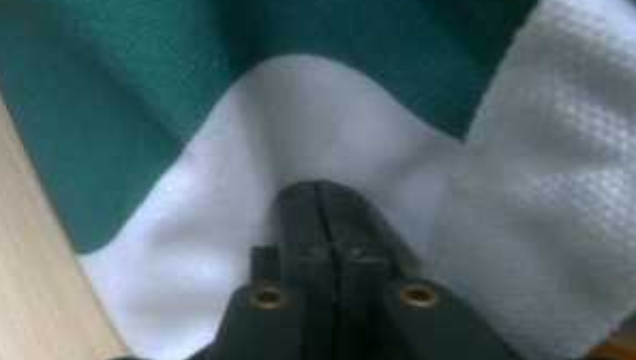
The real-world distance between pixel (112, 335) and pixel (497, 127) is approximately 9.8 centimetres.
The distance separating pixel (414, 333) and pixel (63, 234) is roughly 9.8 centimetres.
The z-distance from the camera to pixel (345, 260) is 7.6 centimetres.
From the viewpoint of this photo, pixel (268, 185) is 10.6 centimetres away.
